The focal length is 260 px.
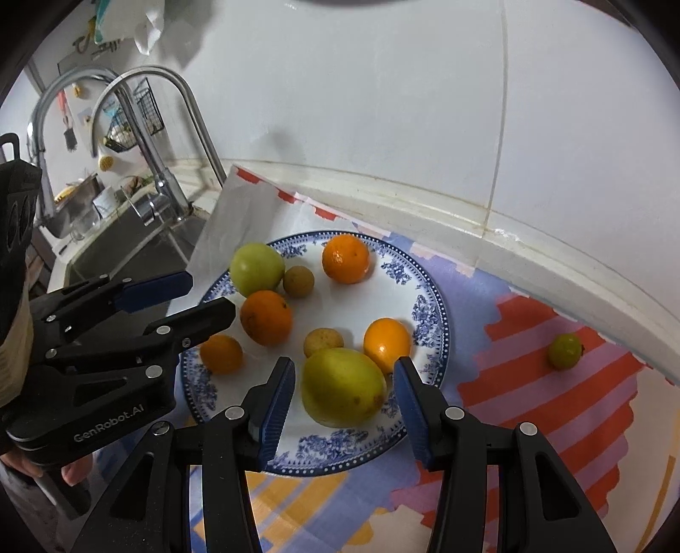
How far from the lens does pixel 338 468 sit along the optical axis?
129 mm

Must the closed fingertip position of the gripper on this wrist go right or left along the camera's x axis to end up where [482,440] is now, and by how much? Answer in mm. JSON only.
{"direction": "right", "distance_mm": 40}

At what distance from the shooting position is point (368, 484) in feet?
0.426

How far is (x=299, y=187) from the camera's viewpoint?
11.40 inches

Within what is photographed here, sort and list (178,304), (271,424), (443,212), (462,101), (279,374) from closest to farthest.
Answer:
(271,424) < (279,374) < (462,101) < (443,212) < (178,304)

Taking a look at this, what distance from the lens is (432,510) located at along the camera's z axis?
112 mm

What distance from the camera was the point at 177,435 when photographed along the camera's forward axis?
0.213 feet

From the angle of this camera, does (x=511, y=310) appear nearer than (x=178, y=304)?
Yes

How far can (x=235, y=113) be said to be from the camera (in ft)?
0.893

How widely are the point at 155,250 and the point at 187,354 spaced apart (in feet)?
1.049

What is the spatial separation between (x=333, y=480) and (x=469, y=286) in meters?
0.181

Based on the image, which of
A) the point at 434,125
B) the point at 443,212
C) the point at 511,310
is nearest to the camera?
the point at 434,125

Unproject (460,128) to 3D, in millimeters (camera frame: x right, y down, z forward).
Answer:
(84, -117, 147)

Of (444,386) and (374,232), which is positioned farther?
(374,232)

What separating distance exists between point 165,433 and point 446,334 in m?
0.173

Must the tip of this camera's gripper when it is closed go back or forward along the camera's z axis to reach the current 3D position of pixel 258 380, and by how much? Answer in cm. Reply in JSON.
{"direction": "forward", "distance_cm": 5.5}

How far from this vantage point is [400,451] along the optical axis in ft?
0.462

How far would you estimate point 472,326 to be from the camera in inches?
7.37

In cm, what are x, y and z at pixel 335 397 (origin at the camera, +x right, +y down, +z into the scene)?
(-0.4, 5.4, 12.8)

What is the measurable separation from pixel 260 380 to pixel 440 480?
5.72 inches

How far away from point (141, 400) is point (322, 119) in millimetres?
258

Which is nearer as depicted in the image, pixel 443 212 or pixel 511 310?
pixel 511 310

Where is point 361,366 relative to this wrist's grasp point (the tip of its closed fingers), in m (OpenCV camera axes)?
(0.008, 0.003, 0.008)

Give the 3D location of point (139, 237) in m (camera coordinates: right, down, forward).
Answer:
(-0.459, -0.125, 0.446)

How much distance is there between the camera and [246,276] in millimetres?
204

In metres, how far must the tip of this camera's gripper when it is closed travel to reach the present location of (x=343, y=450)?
0.059

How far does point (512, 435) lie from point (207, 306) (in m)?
0.147
